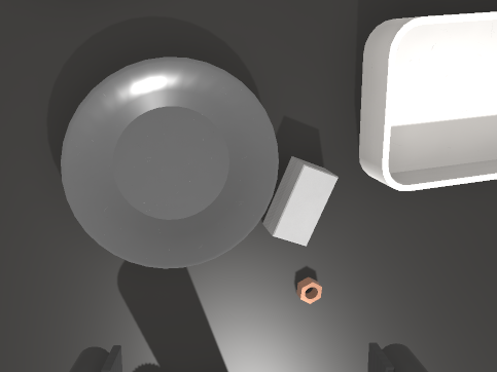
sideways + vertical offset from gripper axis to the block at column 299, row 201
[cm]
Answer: 5.3cm to the right and 1.4cm up in the tool frame.
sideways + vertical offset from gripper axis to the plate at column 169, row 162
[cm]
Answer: 4.7cm to the left and 4.4cm up in the tool frame.
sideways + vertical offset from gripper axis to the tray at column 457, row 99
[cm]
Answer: 18.9cm to the right and 9.4cm up in the tool frame.
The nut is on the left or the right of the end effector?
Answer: Right, as far as I can tell.
